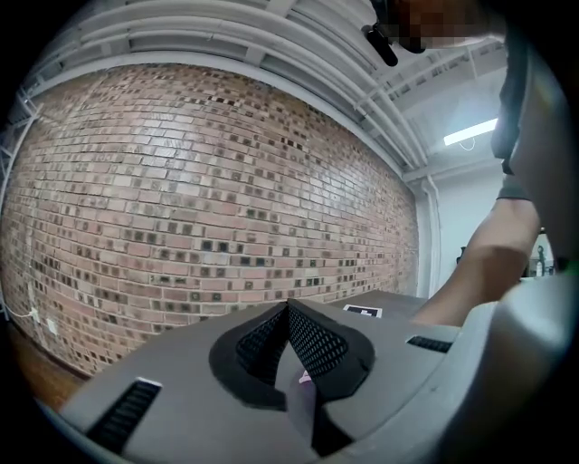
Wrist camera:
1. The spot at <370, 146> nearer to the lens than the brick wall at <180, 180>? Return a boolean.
False
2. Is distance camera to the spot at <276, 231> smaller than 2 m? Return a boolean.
True
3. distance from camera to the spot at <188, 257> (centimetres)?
52.6 cm.
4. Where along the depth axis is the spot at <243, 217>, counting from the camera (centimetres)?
66.7 cm.
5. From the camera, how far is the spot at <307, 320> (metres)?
0.081 m.
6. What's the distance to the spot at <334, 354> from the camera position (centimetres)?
5.5 cm.
